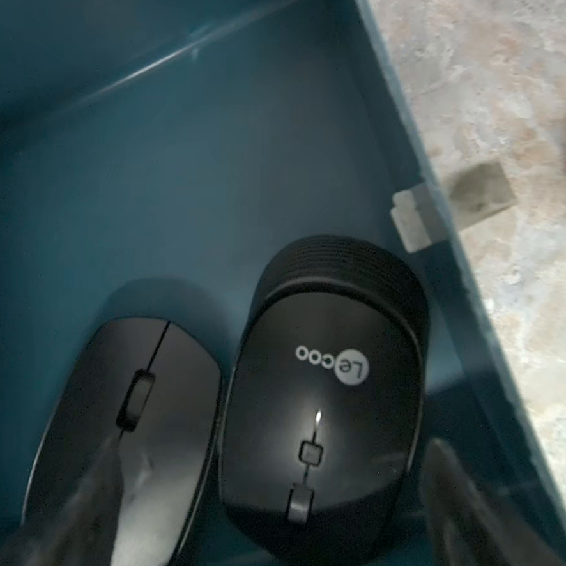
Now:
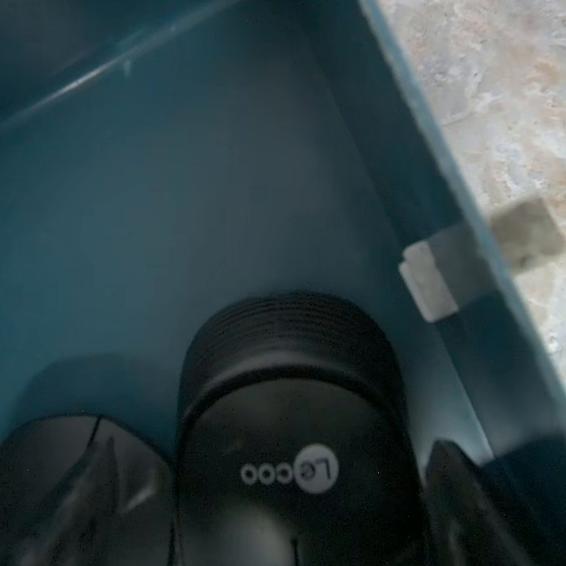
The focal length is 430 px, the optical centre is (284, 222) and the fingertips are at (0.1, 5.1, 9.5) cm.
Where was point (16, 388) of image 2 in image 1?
[99, 298]
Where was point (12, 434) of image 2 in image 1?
[98, 329]
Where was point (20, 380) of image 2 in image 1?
[102, 292]
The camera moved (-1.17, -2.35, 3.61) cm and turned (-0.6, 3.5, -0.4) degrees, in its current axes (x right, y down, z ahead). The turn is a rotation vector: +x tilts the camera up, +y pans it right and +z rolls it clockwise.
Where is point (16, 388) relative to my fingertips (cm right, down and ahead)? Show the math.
Same point in image 1: (99, 298)
Lens distortion: small
With the camera's turn undone = (99, 298) rotated by (0.6, -3.5, 0.4) degrees = (67, 294)
Shift in y = 294 - 388 = -94 px
Pixels from centre = 294 - 222 = 72 px
Depth = (focal length * move down - pixels from centre * move ahead) / shift = (430 * (-2.35) - 72 * 3.61) / (-94) = (-1010.5 - 259.92) / (-94) = -1270.42 / (-94) = 13.5 cm
Right of the camera ~ -8.4 cm
Down from the camera ~ 4.9 cm
Offset = (right, down, depth) - fingertips = (-8.4, 4.9, 13.5) - (0.1, 5.1, 9.5) = (-8.5, -0.2, 4.0) cm
Between the fingers? no
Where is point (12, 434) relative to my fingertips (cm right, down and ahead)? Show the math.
Same point in image 1: (98, 329)
Lens distortion: small
With the camera's turn undone = (98, 329) rotated by (0.6, -3.5, 0.4) degrees = (66, 326)
Shift in y = 326 - 434 = -108 px
Pixels from centre = 326 - 222 = 104 px
Depth = (focal length * move down - pixels from centre * move ahead) / shift = (430 * (-2.35) - 104 * 3.61) / (-108) = (-1010.5 - 375.44) / (-108) = -1385.94 / (-108) = 12.8 cm
Right of the camera ~ -8.1 cm
Down from the camera ~ 5.9 cm
Offset = (right, down, depth) - fingertips = (-8.1, 5.9, 12.8) - (0.1, 5.1, 9.5) = (-8.2, 0.8, 3.3) cm
Between the fingers? no
